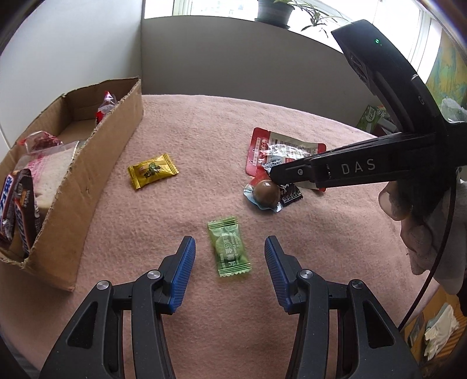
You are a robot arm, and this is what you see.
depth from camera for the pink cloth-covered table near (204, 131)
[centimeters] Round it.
approximately 22 centimeters
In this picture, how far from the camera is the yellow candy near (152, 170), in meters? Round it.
approximately 0.16 meters
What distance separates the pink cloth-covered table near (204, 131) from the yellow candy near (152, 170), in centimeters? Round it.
approximately 9 centimeters
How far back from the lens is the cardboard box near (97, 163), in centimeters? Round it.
approximately 12 centimeters
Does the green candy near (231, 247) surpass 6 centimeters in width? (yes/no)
no
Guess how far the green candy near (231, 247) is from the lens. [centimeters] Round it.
approximately 13 centimeters
